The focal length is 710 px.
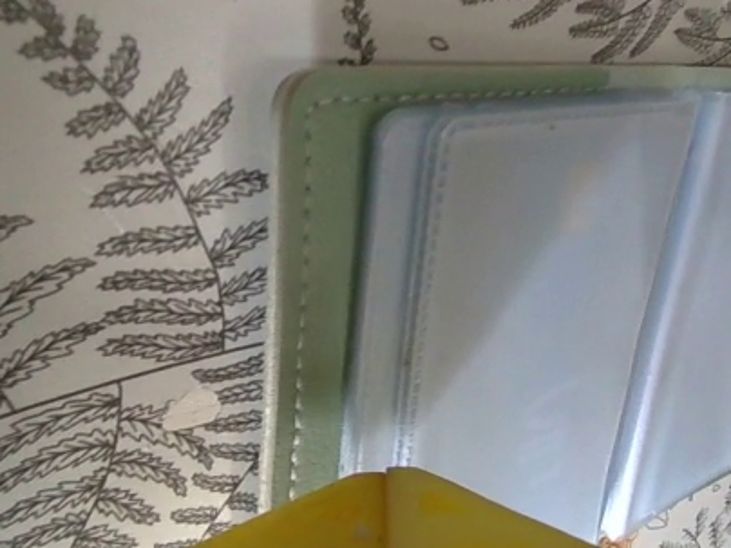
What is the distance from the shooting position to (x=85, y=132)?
0.072m

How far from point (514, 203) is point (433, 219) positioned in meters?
0.015

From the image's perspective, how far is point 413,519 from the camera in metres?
0.077

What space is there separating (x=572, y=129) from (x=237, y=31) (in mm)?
51

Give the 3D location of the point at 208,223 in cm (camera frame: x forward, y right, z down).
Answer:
(8.3, -1.8, -0.6)

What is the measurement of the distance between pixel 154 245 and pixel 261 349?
22 millimetres

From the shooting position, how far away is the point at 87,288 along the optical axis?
0.078 m

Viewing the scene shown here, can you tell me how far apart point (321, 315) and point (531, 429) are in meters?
0.049

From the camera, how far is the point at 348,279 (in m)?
0.092

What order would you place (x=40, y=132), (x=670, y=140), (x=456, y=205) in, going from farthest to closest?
(x=670, y=140)
(x=456, y=205)
(x=40, y=132)

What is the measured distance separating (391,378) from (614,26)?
65mm

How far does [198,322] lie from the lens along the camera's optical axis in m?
0.087

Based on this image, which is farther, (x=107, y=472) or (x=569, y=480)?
(x=569, y=480)

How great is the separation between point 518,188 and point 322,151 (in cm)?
3.1

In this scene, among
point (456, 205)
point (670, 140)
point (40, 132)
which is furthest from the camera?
point (670, 140)

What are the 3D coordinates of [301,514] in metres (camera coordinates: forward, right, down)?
(0.079, -0.007, 0.027)

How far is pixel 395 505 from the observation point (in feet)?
0.264

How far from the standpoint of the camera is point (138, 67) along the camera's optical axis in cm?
7.2

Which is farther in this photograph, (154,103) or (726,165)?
(726,165)

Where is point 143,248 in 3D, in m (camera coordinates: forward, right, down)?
(0.080, -0.025, -0.003)

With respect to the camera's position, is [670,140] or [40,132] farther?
[670,140]

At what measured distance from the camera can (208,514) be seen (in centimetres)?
9.9

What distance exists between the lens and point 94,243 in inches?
3.00
